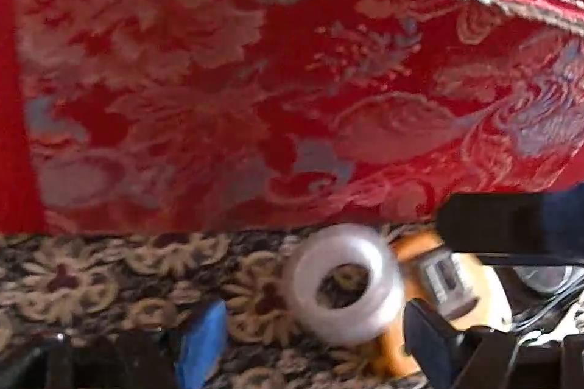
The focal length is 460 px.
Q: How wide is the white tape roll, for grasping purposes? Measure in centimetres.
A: 4.3
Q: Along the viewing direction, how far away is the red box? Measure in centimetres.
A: 9.0
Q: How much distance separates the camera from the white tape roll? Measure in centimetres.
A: 16.3
